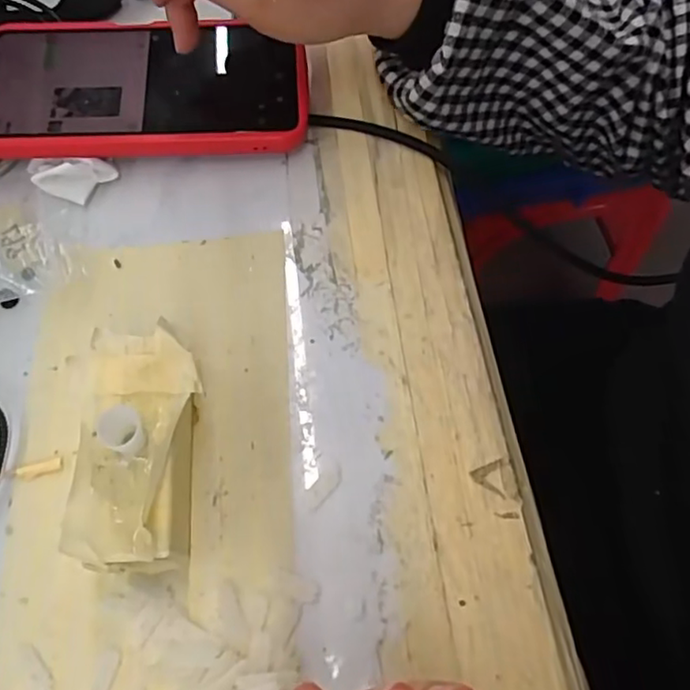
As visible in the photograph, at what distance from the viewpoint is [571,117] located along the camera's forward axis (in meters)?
0.32

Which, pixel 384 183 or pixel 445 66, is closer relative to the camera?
pixel 445 66

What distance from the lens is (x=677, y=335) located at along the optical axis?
1.438 ft

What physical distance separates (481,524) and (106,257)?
19.6 cm

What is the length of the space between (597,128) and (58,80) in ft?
0.92

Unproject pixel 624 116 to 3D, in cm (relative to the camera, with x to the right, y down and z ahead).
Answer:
(13.8, -11.5, 31.7)

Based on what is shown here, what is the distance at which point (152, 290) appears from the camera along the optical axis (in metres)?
0.28

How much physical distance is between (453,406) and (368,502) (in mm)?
51

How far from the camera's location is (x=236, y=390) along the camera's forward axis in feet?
0.86

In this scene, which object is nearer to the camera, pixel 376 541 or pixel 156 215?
pixel 376 541

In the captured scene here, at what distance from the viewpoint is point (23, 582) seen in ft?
0.76

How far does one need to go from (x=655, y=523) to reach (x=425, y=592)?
0.26 m

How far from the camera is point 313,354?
0.878 feet

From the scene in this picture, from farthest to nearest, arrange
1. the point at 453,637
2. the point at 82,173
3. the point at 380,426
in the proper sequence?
the point at 82,173 → the point at 380,426 → the point at 453,637

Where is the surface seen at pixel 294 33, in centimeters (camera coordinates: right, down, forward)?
(-2.1, -13.4, 25.4)

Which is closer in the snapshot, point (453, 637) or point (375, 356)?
point (453, 637)

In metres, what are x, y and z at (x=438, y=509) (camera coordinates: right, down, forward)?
(0.034, 0.060, 0.246)

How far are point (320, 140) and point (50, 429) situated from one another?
0.610 feet

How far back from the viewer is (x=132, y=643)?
0.733ft

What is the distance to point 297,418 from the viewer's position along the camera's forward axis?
0.26m

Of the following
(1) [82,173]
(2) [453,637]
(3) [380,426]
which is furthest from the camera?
(1) [82,173]

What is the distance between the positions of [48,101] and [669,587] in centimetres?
44.7

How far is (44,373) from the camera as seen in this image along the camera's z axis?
0.26 m
